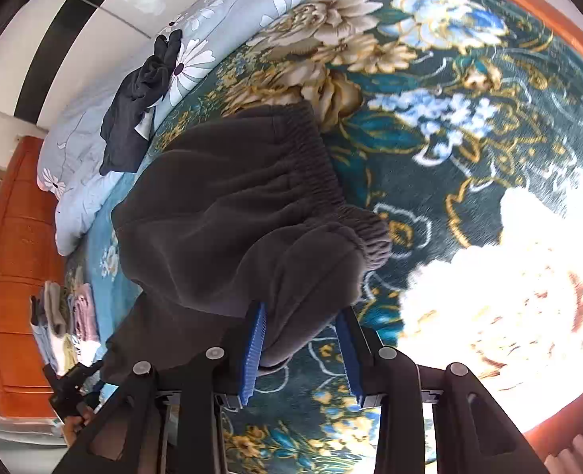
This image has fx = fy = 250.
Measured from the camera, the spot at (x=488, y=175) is 0.153 meters away.
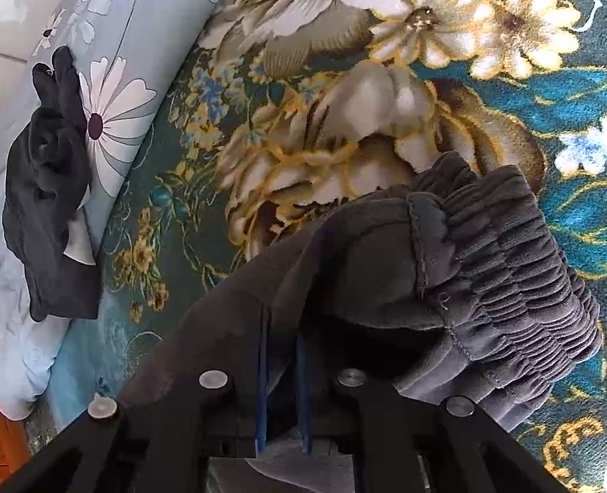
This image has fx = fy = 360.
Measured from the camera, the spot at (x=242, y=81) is 0.287 meters away.
